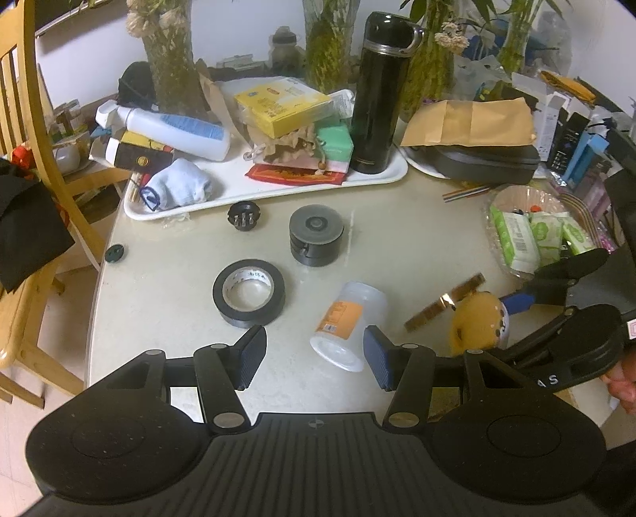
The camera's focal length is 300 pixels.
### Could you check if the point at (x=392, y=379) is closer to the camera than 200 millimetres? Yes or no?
Yes.

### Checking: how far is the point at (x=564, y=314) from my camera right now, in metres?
~0.133 metres.

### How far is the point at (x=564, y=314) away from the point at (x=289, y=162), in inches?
~14.3 inches.

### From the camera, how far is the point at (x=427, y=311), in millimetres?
~297 millimetres.

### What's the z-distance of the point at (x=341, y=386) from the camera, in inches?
~9.9 inches.

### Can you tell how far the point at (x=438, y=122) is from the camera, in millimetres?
~363 millimetres.

